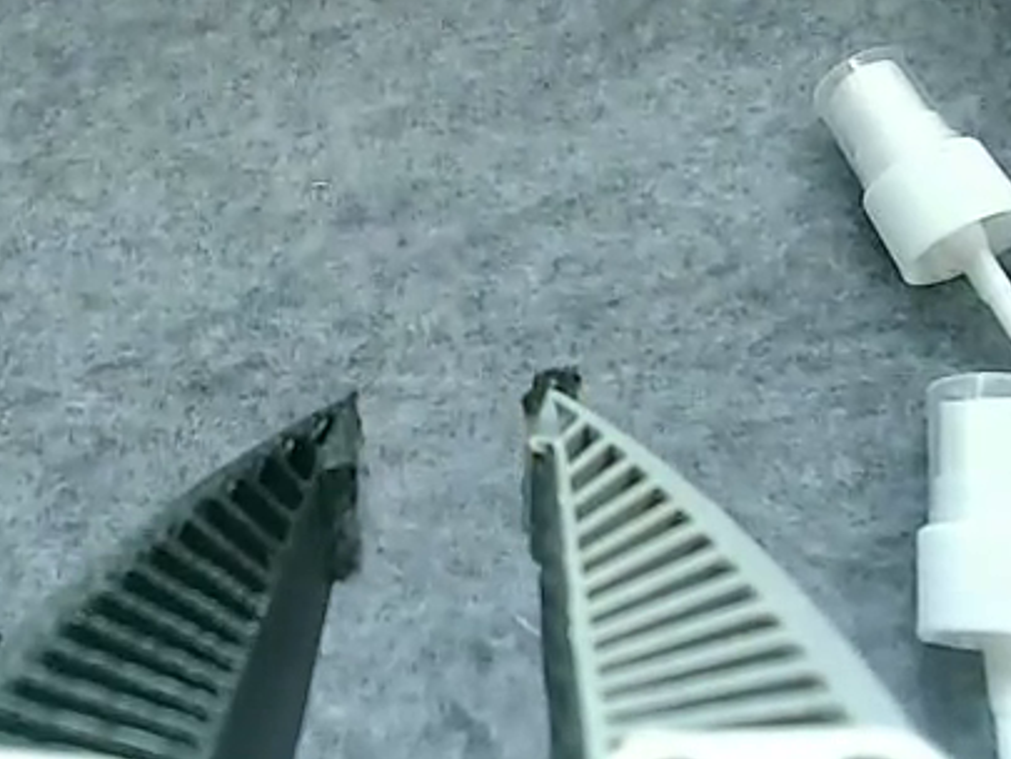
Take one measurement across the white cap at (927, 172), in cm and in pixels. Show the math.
Real span ≈ 4.3 cm
Edges: (861, 53), (975, 259)
Apparent span = √((975 - 861)² + (259 - 53)²) = 235 px
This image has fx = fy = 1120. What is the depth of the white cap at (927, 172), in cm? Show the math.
Depth = focal length · real span / apparent span = 1120 · 4.3 / 235 = 20.5 cm
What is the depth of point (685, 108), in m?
0.231
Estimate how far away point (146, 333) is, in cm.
23.4
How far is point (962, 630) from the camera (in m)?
0.170
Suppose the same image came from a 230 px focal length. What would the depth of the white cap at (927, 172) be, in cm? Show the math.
Depth = focal length · real span / apparent span = 230 · 4.3 / 235 = 4.2 cm
